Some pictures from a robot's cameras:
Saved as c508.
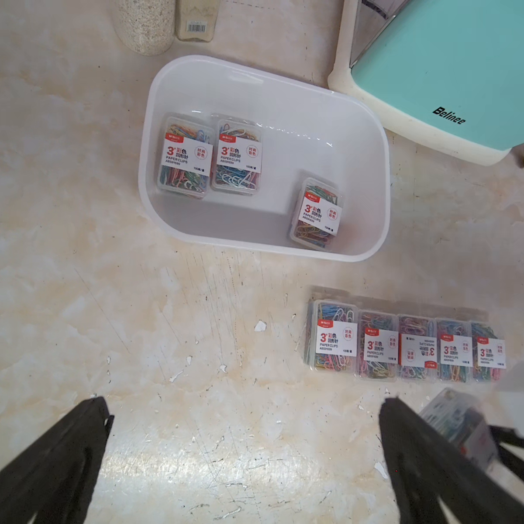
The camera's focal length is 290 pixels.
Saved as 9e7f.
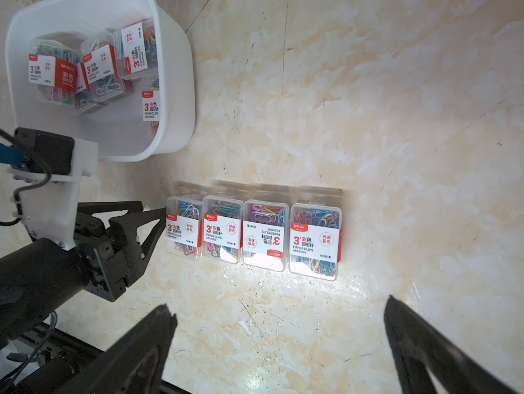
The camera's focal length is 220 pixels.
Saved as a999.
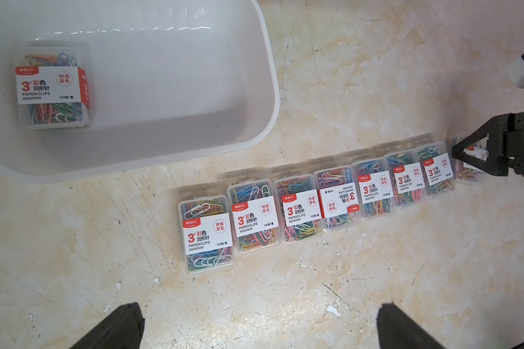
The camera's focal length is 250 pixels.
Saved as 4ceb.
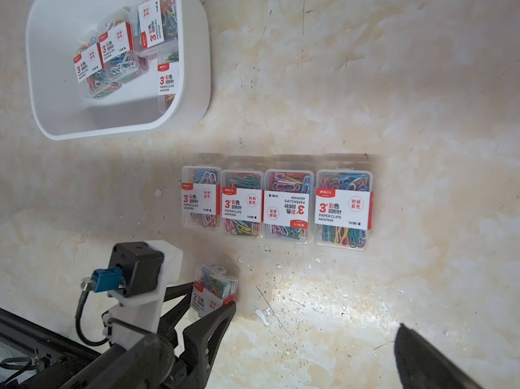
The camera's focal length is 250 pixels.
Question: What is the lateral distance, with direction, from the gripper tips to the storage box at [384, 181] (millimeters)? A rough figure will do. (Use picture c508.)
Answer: 151 mm right, approximately.

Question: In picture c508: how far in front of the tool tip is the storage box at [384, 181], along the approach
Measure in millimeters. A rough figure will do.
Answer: That'd be 237 mm.

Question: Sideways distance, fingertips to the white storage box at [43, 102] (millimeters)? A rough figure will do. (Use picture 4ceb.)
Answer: 310 mm left, approximately.

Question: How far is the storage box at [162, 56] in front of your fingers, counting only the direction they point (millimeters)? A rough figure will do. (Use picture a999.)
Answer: 245 mm from the fingertips.

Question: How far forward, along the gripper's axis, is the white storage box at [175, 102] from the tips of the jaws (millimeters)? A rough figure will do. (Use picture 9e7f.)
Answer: I'd say 175 mm.

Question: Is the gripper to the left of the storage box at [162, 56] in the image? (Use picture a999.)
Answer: no

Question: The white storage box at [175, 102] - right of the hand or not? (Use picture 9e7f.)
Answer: no

